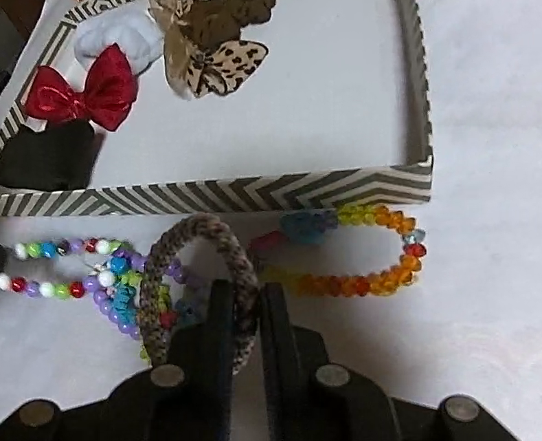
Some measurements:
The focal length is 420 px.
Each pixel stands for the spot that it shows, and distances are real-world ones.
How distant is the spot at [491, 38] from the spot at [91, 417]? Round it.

0.27 m

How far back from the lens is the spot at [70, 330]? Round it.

0.23 m

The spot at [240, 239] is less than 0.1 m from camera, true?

No

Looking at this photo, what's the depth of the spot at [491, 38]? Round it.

0.22 m

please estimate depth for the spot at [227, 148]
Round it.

0.25 m

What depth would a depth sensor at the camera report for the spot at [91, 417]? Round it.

0.07 m

